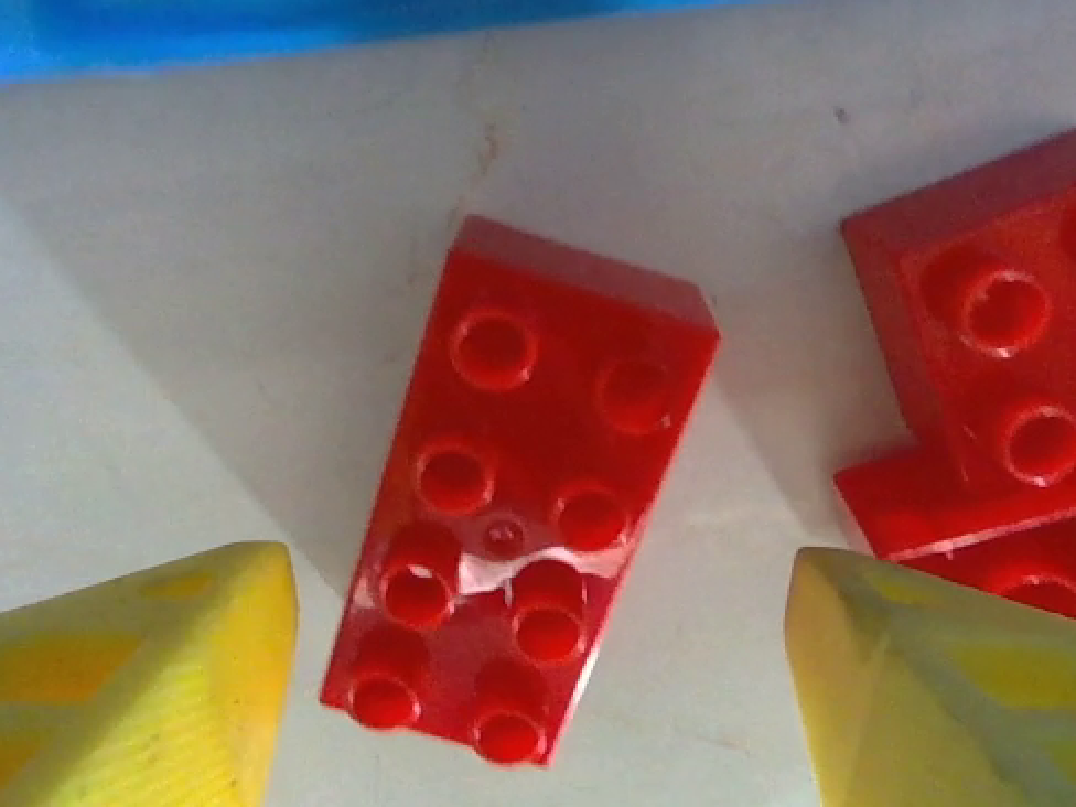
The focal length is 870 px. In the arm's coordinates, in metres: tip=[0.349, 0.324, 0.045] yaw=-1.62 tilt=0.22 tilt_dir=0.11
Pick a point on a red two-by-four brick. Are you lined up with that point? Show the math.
Red two-by-four brick: at (519, 510)
Where the gripper would land: (548, 550)
Gap right in the image ≈ -0.003 m
Gap up in the image ≈ 0.005 m
Image right, in the arm's axes = (cos(yaw), sin(yaw)) = (cos(-1.62), sin(-1.62)) = (-0.049, -0.999)
Image up, in the arm's axes = (-sin(yaw), cos(yaw)) = (0.999, -0.049)
Move = gap right · image right + gap up · image up = -0.003 · (-0.049, -0.999) + 0.005 · (0.999, -0.049) = (0.005, 0.003) m
New position = tip + move = (0.349, 0.324) + (0.005, 0.003) = (0.354, 0.327) m
Length of the move = √(0.005² + 0.003²) = 0.006 m
Lined up (within 0.02 m)? 0.006 < 0.02, so yes
